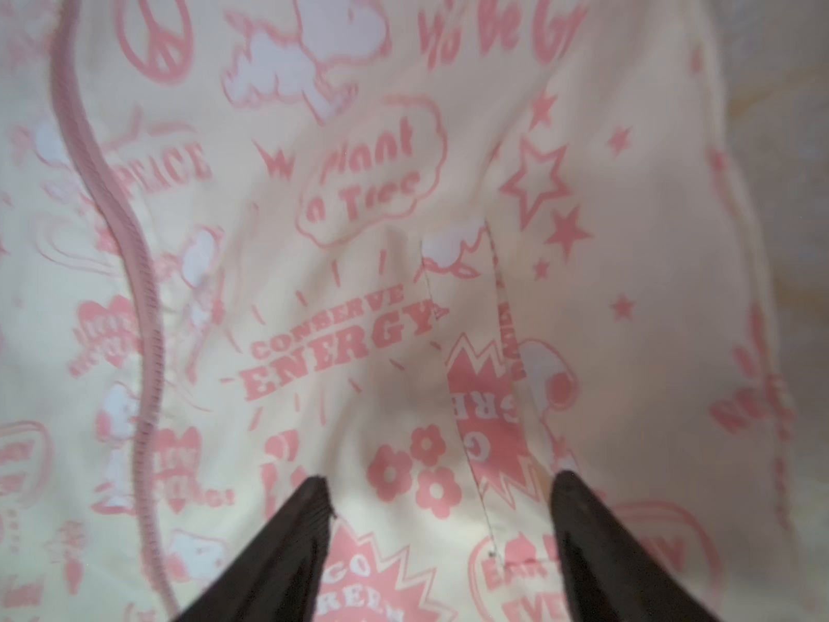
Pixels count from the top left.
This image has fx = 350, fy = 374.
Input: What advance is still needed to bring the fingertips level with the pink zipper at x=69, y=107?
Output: 3.6 in from the fingertips.
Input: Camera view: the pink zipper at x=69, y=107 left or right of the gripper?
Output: From what I can see, left.
